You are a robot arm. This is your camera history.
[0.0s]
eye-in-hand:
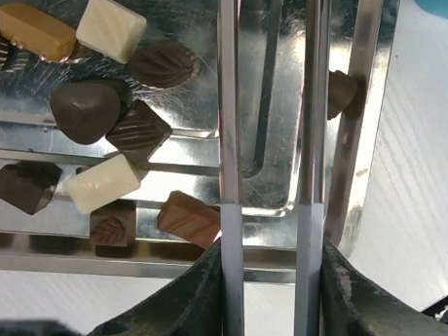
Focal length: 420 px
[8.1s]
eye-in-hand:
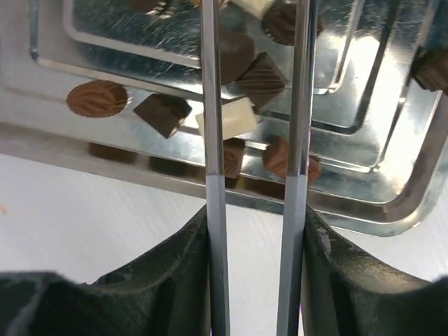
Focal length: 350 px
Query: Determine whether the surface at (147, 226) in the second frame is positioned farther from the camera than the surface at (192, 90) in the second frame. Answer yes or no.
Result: Yes.
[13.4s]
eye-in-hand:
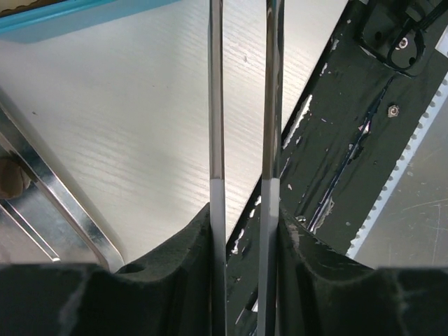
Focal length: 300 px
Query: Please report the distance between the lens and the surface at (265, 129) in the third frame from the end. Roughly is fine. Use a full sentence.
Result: The depth of the surface at (265, 129) in the third frame from the end is 25 cm.
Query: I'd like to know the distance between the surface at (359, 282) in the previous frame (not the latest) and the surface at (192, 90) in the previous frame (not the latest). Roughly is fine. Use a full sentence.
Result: A straight line from the surface at (359, 282) in the previous frame (not the latest) to the surface at (192, 90) in the previous frame (not the latest) would be 19 cm long.
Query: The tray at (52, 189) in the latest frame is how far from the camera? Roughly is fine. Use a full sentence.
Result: Looking through the camera, the tray at (52, 189) in the latest frame is about 21 cm away.
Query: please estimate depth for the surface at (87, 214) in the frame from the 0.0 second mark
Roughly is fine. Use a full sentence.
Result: The surface at (87, 214) in the frame from the 0.0 second mark sits 24 cm from the camera.
